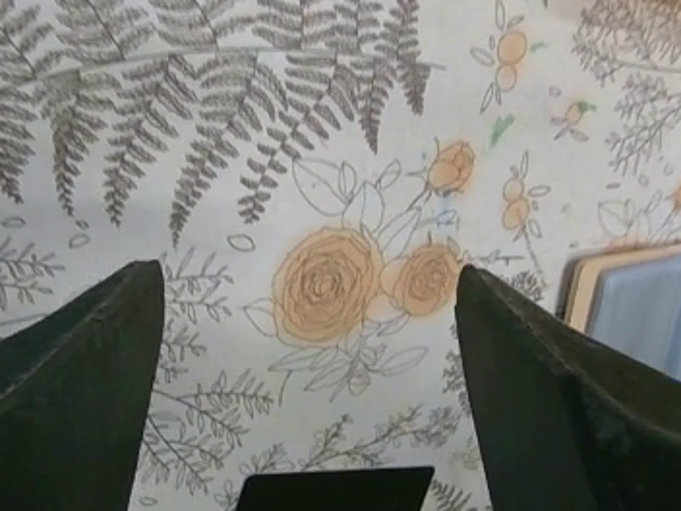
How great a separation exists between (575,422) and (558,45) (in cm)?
20.0

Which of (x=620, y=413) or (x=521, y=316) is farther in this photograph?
(x=521, y=316)

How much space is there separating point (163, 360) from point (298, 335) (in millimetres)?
44

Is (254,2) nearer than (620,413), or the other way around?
(620,413)

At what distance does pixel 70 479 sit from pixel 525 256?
8.60 inches

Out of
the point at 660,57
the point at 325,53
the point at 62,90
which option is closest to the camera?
the point at 62,90

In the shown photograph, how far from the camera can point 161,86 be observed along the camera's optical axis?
0.615ft

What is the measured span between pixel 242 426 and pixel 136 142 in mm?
100

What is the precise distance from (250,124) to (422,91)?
0.059m

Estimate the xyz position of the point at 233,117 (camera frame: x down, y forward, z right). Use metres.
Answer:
(-0.037, 0.201, -0.029)

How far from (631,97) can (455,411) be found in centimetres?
13.7

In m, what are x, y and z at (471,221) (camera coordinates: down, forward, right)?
(-0.012, 0.265, 0.045)

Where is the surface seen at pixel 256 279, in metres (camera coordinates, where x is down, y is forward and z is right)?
(0.007, 0.225, -0.025)

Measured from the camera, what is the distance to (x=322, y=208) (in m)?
0.228

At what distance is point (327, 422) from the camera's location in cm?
26.2

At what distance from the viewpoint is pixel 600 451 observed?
0.078 metres

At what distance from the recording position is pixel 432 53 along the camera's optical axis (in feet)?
0.752

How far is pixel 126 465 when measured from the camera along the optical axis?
126 mm

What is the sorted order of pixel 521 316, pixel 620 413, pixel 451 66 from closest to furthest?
pixel 620 413 < pixel 521 316 < pixel 451 66

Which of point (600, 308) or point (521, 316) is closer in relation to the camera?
point (521, 316)

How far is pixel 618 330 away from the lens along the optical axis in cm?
32.1

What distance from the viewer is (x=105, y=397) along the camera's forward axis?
0.111m

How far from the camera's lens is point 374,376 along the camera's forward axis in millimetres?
266
